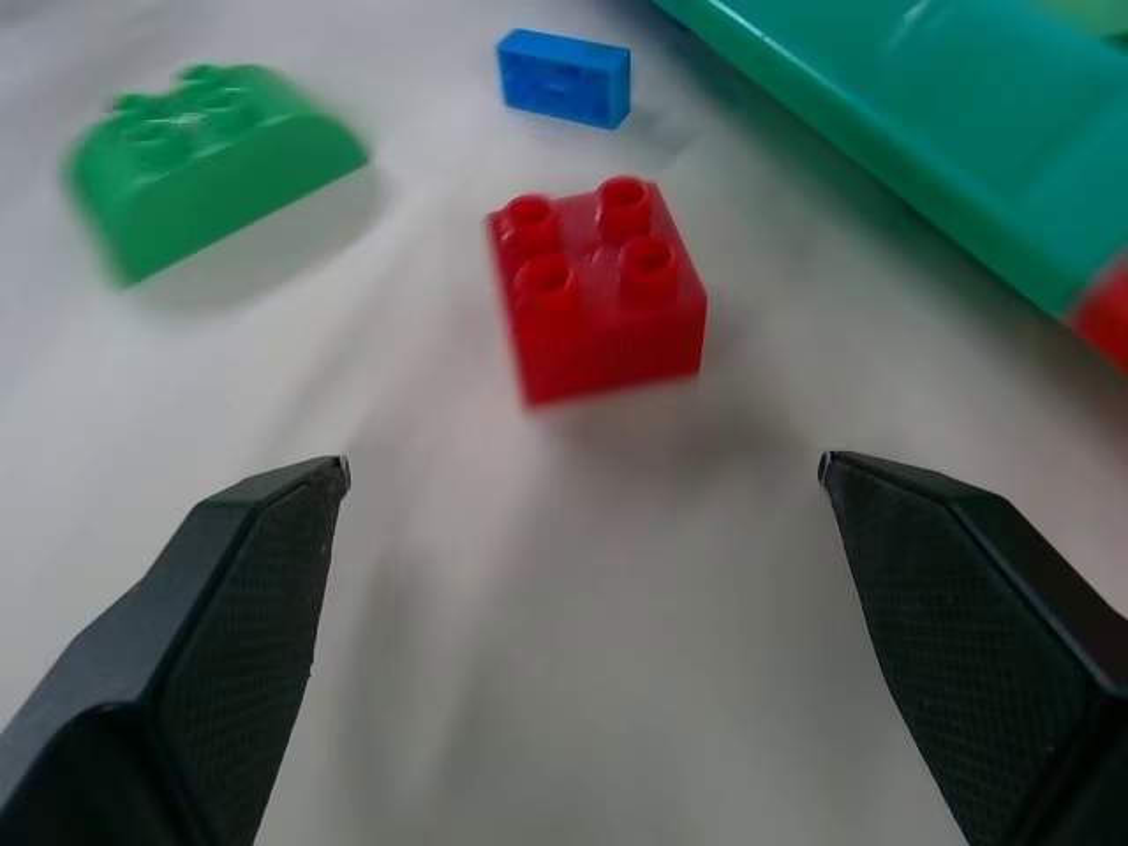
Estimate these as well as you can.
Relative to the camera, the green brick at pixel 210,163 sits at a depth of 14.7cm.
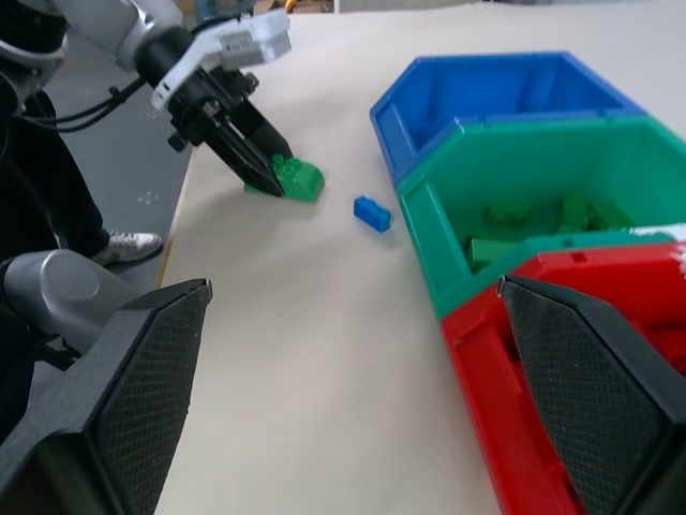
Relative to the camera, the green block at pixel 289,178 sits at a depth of 34.4cm.
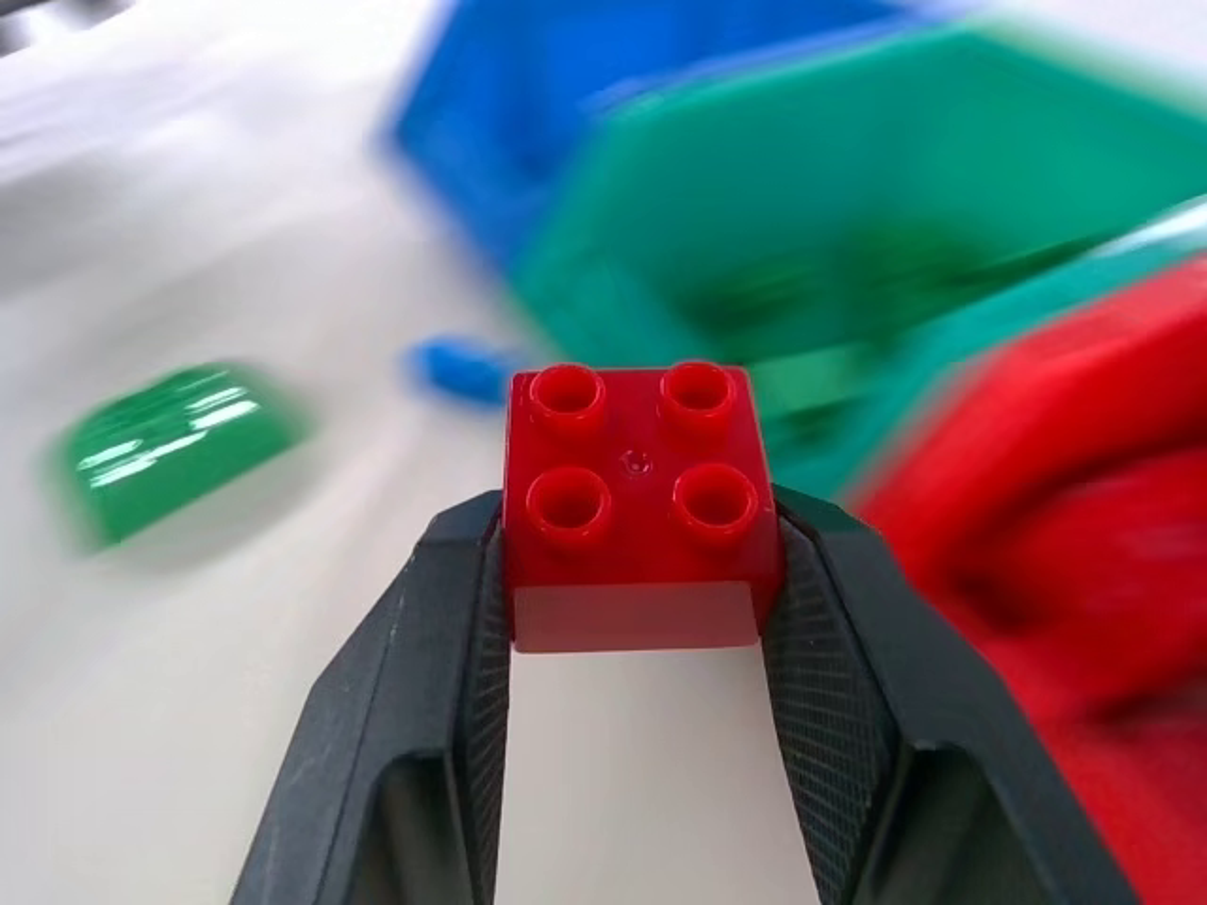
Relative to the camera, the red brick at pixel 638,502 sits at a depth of 8.6cm.
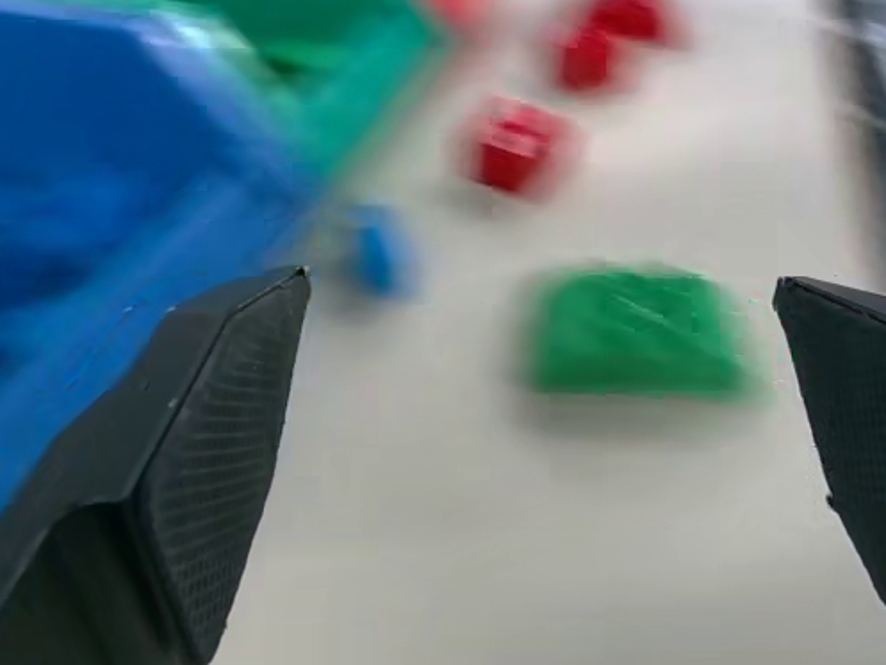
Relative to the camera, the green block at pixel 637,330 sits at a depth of 19.0cm.
